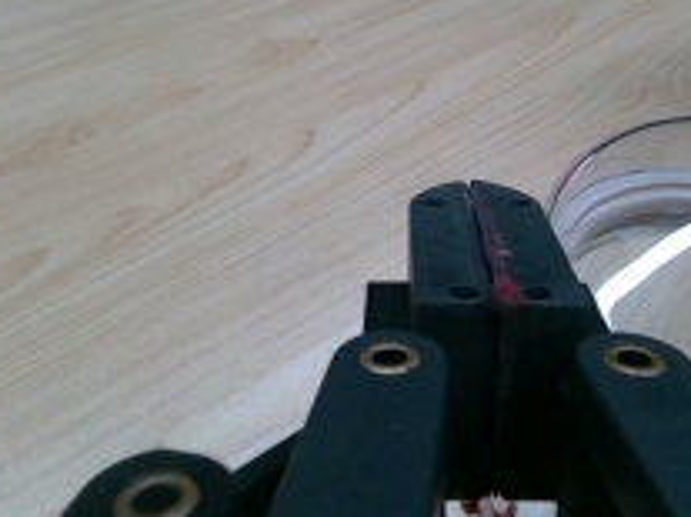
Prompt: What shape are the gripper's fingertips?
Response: The fingertips have rounded ends.

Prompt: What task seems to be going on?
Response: Unclear; the gripper is closed over a wood-grain surface

Prompt: camera to the table at x=25, y=138 distance pls
Use mm. Answer in a sentence.
Response: Along the camera's viewing axis, the table at x=25, y=138 is 311 mm out.

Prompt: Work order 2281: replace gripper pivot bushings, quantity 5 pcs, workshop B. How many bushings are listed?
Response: The work order lists 5 pcs.

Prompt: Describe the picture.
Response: A dark robot gripper with closed fingers, marked with a reddish stain, is above a light wood-grain surface, with a clear, curved object partly visible at the right.

